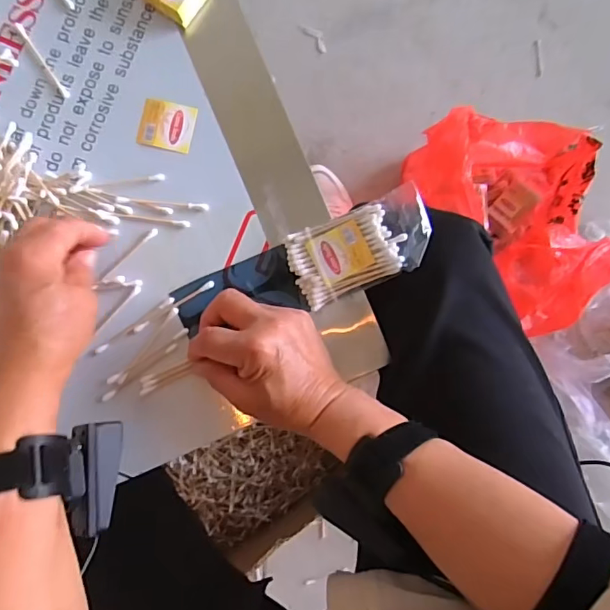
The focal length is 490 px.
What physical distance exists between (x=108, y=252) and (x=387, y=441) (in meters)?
0.259

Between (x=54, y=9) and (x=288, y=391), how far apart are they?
37.1cm

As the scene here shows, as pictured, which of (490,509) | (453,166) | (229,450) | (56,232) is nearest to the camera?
(490,509)

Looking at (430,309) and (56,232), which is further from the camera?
(430,309)

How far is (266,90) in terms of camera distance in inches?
16.07

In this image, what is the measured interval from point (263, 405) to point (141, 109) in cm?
26.5

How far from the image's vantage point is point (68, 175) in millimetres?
393

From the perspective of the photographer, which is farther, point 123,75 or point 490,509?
point 123,75

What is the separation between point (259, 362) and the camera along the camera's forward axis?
33.1cm

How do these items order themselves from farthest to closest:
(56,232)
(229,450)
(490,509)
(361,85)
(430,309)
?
(361,85), (229,450), (430,309), (56,232), (490,509)

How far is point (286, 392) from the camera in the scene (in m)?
0.340

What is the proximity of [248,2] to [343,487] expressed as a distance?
36.41 inches

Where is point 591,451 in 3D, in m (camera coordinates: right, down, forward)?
(0.355, 0.182, 0.607)

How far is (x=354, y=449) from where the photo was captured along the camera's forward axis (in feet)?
1.081

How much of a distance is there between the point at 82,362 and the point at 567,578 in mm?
355

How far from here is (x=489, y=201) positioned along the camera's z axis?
2.668 ft

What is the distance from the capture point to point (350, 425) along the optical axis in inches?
13.08

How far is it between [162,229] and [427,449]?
264 mm

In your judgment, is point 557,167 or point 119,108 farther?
point 557,167

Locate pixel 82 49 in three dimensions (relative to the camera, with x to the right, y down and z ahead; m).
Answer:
(-0.186, -0.213, 0.408)

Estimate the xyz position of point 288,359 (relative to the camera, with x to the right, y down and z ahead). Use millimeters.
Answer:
(-11, 38, 341)

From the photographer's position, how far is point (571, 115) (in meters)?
0.918

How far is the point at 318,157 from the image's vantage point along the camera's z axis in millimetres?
890
